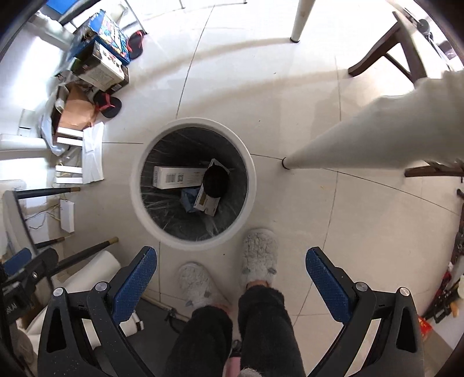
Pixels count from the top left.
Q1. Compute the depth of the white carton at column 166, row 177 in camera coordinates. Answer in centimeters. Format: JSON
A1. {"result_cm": 37.2}

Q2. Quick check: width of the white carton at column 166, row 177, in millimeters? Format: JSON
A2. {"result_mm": 48}

